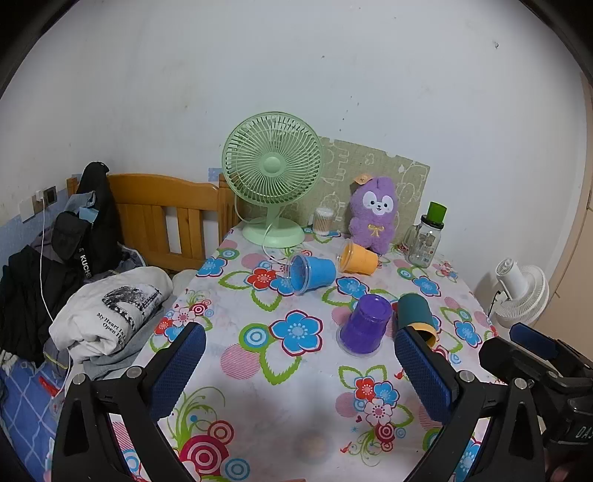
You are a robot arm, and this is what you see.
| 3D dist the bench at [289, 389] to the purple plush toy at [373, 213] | 49cm |
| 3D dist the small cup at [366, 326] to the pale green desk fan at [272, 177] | 34cm |
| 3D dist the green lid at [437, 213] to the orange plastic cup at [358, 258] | 28cm |
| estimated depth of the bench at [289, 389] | 26cm |
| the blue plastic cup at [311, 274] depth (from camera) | 41cm |
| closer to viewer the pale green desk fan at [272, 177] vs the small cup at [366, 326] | the small cup |
